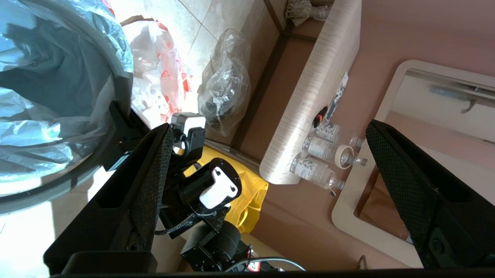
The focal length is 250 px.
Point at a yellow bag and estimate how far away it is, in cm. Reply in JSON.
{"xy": [243, 215], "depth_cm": 90.3}
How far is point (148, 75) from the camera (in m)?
0.584
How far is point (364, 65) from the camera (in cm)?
105.1
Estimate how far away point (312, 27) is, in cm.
117.6
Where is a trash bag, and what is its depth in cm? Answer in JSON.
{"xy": [224, 94], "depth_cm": 84.8}
